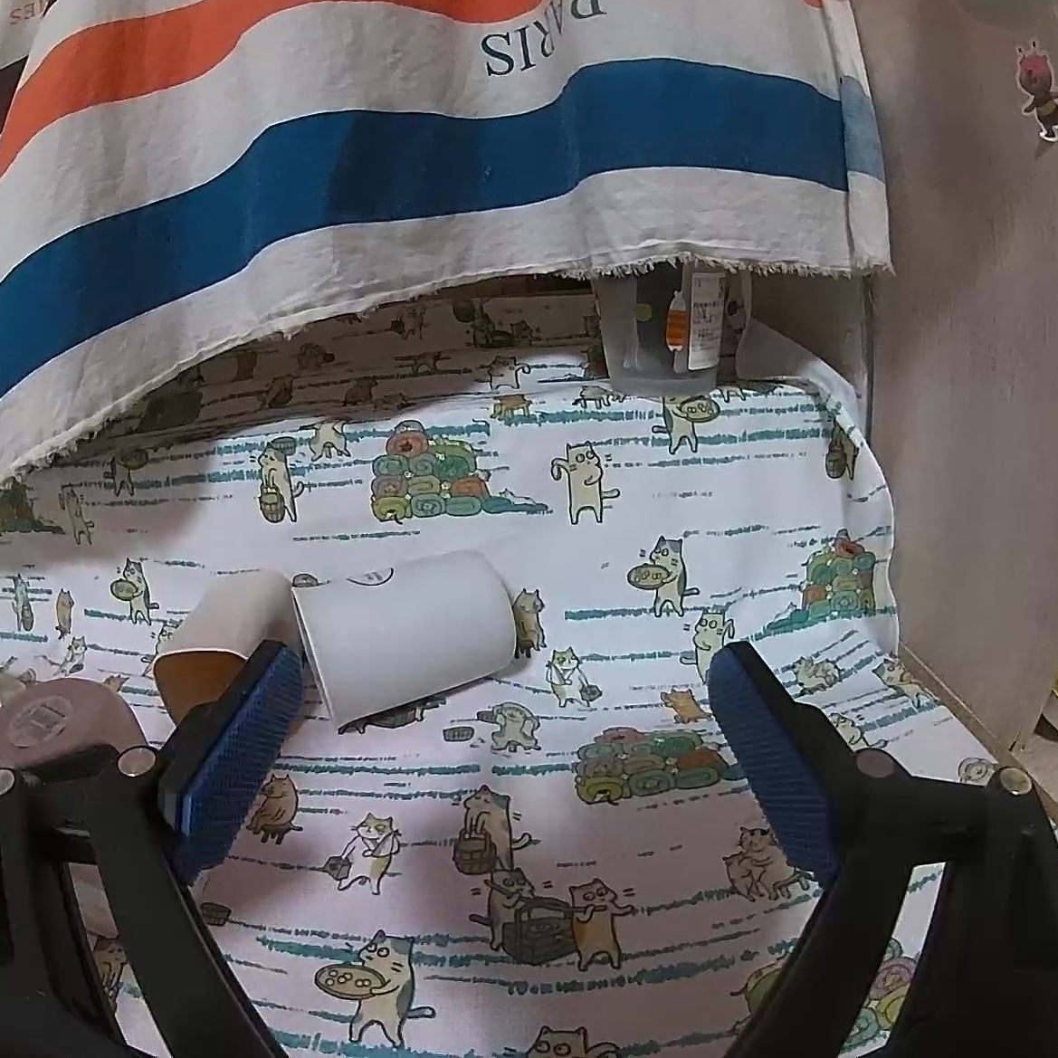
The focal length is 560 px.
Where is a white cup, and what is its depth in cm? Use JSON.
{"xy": [388, 639], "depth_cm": 27.0}
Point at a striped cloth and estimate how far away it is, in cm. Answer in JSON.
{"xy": [272, 108], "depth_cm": 22.0}
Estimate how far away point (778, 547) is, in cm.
35.2
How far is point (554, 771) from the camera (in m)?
0.25
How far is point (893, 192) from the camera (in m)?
0.25
